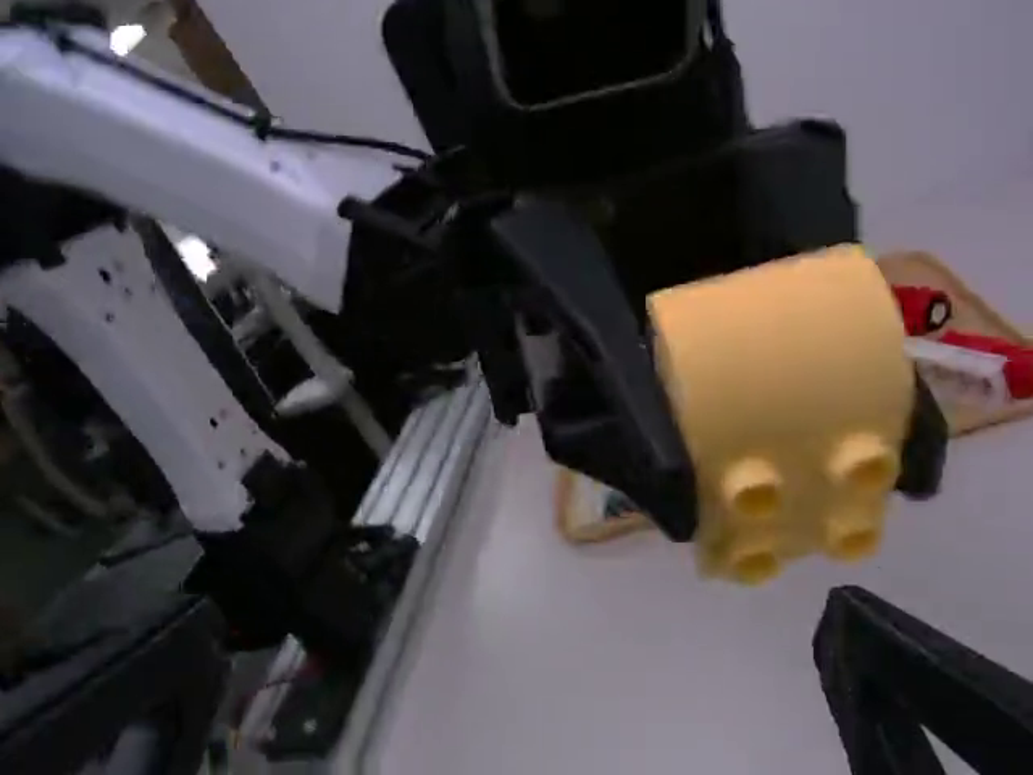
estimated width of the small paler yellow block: 3.2 cm
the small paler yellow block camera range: 8.7 cm
